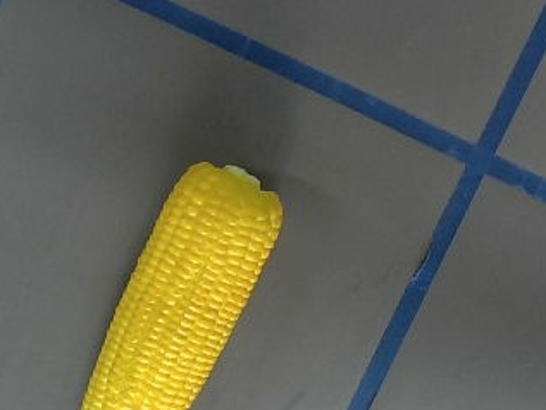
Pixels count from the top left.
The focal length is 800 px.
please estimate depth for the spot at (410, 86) Approx. 37.6 centimetres
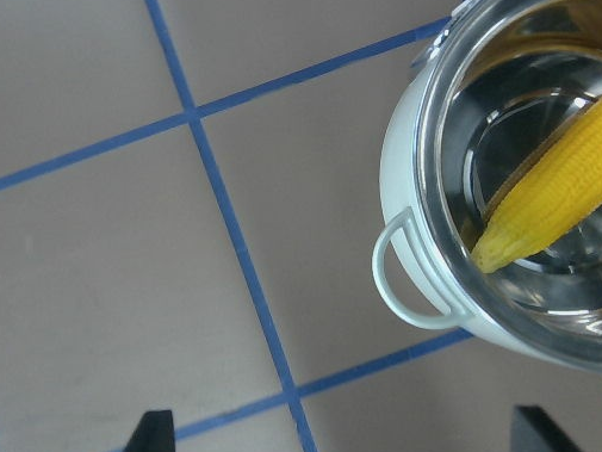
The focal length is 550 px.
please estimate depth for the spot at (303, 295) Approx. 43.7 centimetres
